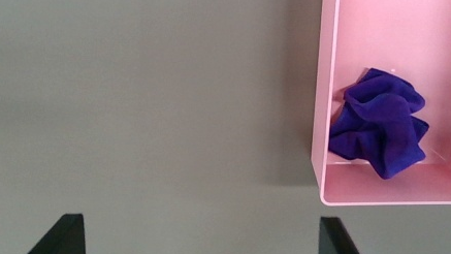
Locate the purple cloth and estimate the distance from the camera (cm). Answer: [381, 134], 57.9 centimeters
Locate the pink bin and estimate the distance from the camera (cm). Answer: [326, 89], 51.0 centimeters
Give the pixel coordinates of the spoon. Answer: I can't tell, because I don't see any spoon.
